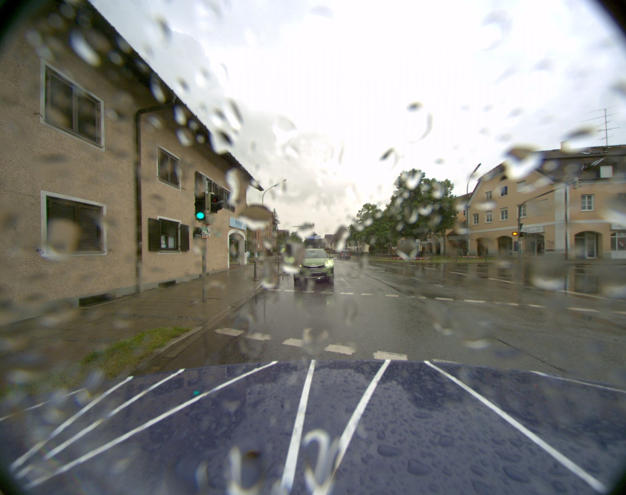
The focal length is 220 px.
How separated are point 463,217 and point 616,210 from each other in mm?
18622

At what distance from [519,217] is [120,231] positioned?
36834 millimetres

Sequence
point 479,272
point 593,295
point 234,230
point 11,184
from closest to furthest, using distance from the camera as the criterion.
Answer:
point 11,184, point 234,230, point 593,295, point 479,272

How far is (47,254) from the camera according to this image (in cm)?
484

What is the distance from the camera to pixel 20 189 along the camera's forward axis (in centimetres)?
441

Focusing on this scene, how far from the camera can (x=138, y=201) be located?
724 centimetres

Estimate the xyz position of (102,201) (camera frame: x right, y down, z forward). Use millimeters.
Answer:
(-5845, -1336, 6067)

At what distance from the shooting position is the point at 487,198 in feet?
103

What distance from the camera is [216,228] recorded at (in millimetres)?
12602

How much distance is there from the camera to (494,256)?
1181 inches

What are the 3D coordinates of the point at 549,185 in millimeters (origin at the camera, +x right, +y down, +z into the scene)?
(25022, -6859, 23364)

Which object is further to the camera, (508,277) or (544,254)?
(508,277)

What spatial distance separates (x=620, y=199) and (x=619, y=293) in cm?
930

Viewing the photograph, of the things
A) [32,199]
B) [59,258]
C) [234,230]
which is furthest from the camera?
[234,230]

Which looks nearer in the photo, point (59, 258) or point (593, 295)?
point (59, 258)

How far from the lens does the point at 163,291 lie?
8.20m

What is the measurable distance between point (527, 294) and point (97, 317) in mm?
36305

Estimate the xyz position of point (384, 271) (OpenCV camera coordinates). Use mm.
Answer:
(4816, 1465, 15126)

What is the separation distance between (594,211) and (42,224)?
38.1 meters

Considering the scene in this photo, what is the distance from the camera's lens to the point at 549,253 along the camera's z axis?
76.9 ft

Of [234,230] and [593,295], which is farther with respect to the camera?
[593,295]

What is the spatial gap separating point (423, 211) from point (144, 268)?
116ft

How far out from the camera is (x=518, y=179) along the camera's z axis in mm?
26675
